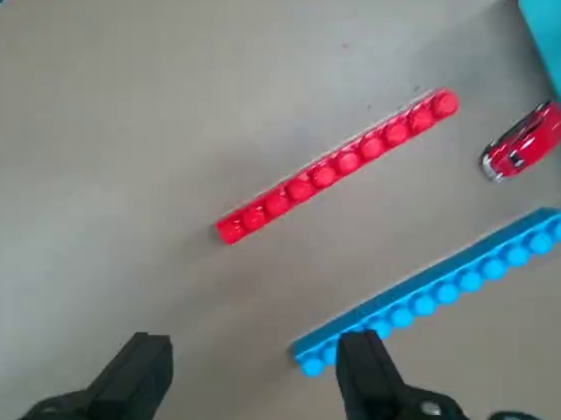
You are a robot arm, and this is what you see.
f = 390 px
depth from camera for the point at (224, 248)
19.9 inches
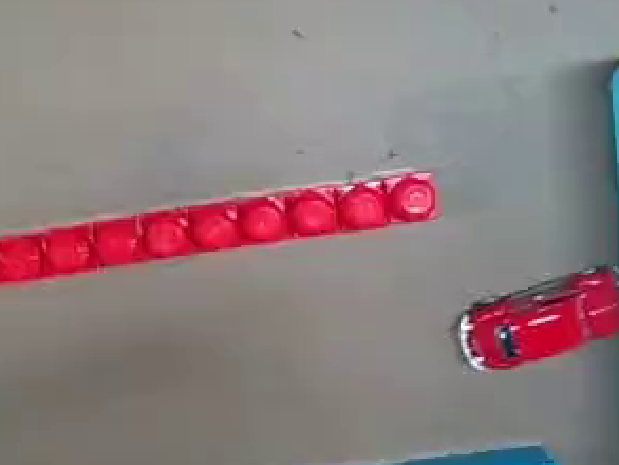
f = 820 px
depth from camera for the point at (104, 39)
21.3 inches
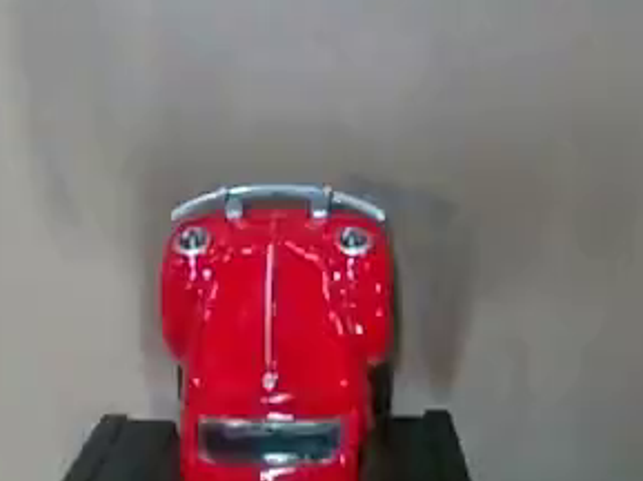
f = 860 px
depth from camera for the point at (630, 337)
7.3 inches
